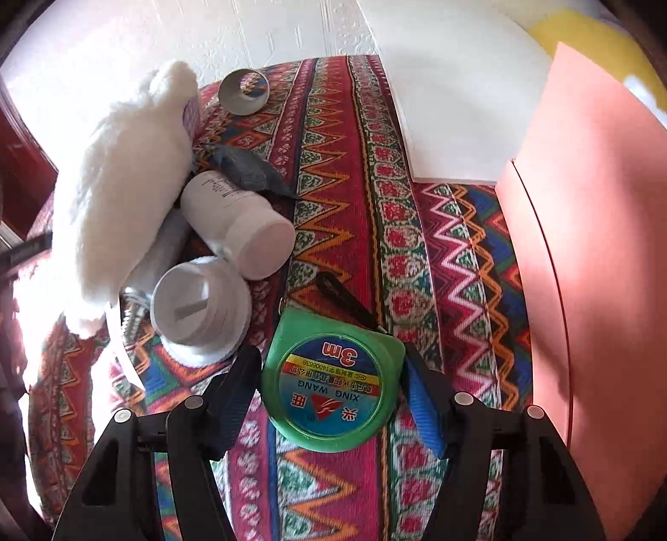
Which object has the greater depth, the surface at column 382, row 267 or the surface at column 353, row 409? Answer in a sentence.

Of the surface at column 382, row 267 and the surface at column 353, row 409, the more distant from the viewpoint is the surface at column 382, row 267.

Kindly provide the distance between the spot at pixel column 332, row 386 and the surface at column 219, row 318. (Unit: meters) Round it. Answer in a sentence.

Between the spot at pixel column 332, row 386 and the surface at column 219, row 318, the distance is 0.06 metres.

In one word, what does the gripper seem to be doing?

Grasping

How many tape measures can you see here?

Just one

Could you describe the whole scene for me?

A black two-fingered gripper reaches over a cloth with colourful zigzag and striped patterns. On the cloth are several items, including white plastic containers, a fluffy white object and a rounded green case with a printed label. A large salmon-pink panel stands on the right, and there are pale white surfaces at the back.

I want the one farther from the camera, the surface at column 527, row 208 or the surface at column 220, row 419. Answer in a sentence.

Measured from the camera, the farther of the surface at column 527, row 208 and the surface at column 220, row 419 is the surface at column 527, row 208.

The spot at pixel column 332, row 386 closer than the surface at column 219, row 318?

yes

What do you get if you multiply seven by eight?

Fifty-six

